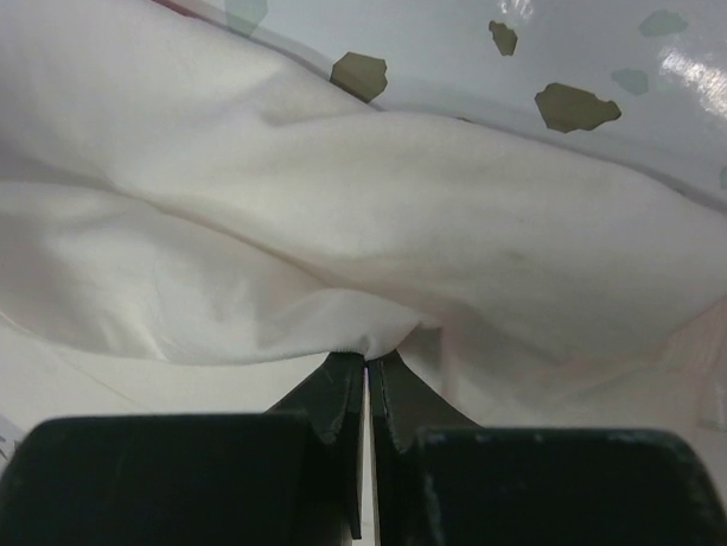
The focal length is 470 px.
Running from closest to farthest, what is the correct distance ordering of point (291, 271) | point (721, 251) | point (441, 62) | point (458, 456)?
point (458, 456) < point (721, 251) < point (441, 62) < point (291, 271)

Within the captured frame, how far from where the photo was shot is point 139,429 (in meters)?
0.034

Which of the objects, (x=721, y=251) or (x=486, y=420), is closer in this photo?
(x=721, y=251)

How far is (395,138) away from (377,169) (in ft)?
0.036

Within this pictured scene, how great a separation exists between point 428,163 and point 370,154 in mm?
15

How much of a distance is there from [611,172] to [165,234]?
0.431ft

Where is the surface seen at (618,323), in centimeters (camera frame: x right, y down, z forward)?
(6.2, 1.2, 11.2)

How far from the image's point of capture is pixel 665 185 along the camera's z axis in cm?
10.1

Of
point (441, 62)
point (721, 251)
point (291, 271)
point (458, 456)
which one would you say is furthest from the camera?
point (291, 271)

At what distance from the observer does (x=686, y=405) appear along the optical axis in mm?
132

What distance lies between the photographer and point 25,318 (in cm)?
17.6

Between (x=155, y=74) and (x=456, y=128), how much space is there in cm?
9.2

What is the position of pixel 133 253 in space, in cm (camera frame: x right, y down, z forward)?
(-7.6, -0.6, 15.5)

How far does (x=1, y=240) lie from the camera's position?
0.173 metres

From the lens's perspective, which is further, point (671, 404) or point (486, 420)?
point (486, 420)

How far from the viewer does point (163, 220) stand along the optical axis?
0.157 meters

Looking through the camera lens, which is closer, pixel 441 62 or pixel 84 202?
pixel 441 62

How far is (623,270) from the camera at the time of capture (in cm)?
10.4

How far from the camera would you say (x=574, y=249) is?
10.8 centimetres

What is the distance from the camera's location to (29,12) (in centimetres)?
14.9

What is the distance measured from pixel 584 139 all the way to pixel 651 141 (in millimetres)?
15

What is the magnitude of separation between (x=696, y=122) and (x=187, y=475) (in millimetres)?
122

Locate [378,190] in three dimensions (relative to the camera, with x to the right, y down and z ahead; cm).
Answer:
(0.4, -2.2, 12.8)
